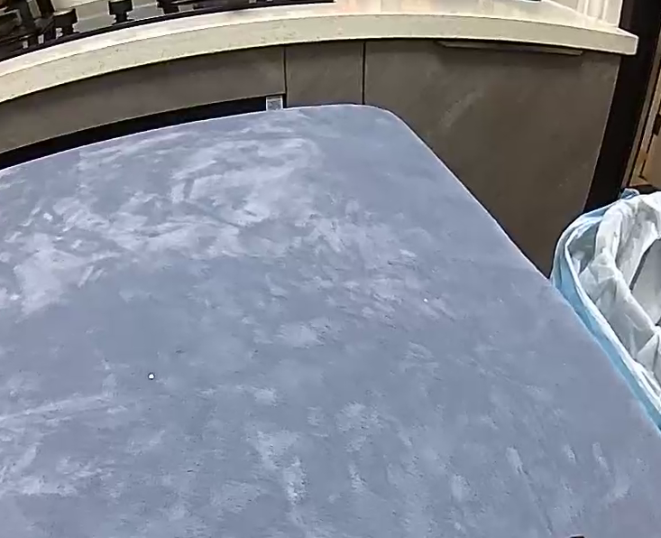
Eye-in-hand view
Input: Tell me how far it is between the point at <264, 320> and the grey-blue cloth at pixel <180, 385>.
[A] 0.064 meters
[B] 0.030 meters
Output: A
Input: Tell me how far it is between the point at <58, 116> and the kitchen counter at pixel <415, 24>.
[A] 0.189 meters
[B] 0.267 meters
[C] 0.535 meters
[D] 0.378 meters
Output: C
Input: Tell me how far it is between the point at <335, 178> and the point at <145, 242>.
[A] 1.585 meters
[B] 0.741 meters
[C] 0.162 meters
[D] 0.346 meters
Output: C
Input: Tell me how far it is between the point at <491, 409> and the point at <18, 393>.
[A] 1.083 meters
[B] 0.261 meters
[C] 0.128 meters
[D] 0.532 meters
Output: B
Input: What's the depth of the point at <58, 116> in this frame?
[A] 0.721 meters
[B] 1.470 meters
Output: A
Input: Let me know whether the kitchen counter at pixel <415, 24> is farther from the camera than 0.5 meters.
[A] Yes
[B] No
Output: A
Input: Can you tell how far the grey-blue cloth at pixel <180, 385> is from the camera?
[A] 0.279 meters
[B] 0.595 meters
Output: A
Input: depth of the point at <335, 178> relative to the point at <491, 409>, how much more
[A] 0.194 meters
[B] 0.137 meters
Output: A
